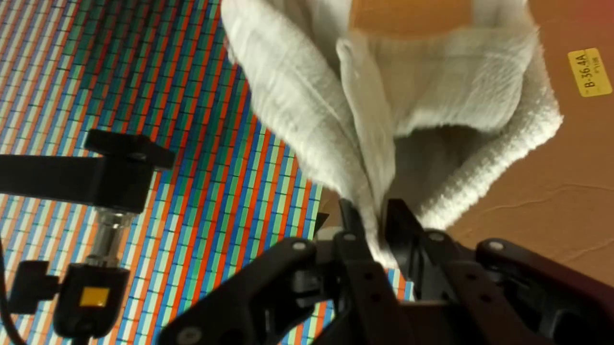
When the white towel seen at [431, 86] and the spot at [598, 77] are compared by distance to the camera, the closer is the white towel seen at [431, 86].
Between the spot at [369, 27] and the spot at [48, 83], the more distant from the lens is the spot at [48, 83].
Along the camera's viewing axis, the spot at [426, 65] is 17.0 centimeters out.
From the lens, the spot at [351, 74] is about 15.9 centimeters away.
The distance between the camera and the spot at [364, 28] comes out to 39.2 centimeters.
